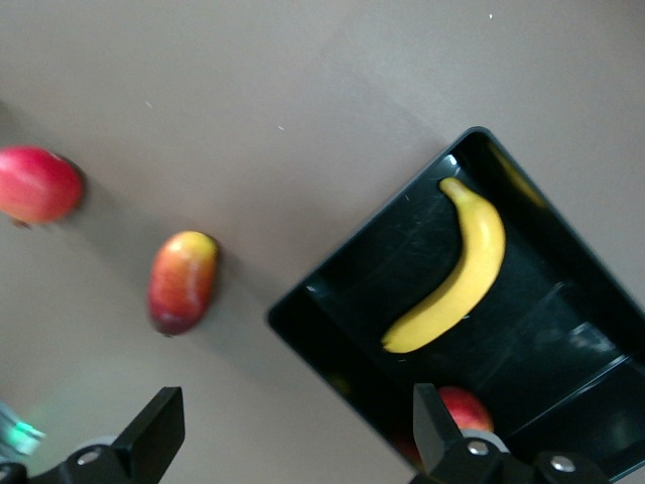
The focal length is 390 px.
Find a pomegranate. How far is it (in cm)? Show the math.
Position in the image: (39, 184)
Endpoints: (42, 148), (42, 223)
Apparent span = 223 - 148 = 75 px
Physical span: about 7.7 cm
Depth = focal length * physical span / apparent span = 390 * 7.7 / 75 = 40.0 cm
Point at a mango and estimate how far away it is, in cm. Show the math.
Position in the image: (183, 281)
Endpoints: (172, 335), (191, 231)
Apparent span = sqrt((191 - 172)^2 + (335 - 231)^2) = 106 px
Physical span: about 11.6 cm
Depth = focal length * physical span / apparent span = 390 * 11.6 / 106 = 42.7 cm
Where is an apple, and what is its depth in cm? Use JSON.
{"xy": [466, 408], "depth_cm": 40.1}
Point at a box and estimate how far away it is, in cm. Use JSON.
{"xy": [564, 334], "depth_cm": 41.8}
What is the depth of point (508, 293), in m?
0.42
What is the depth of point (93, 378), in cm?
50.3
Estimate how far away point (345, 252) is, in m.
0.42
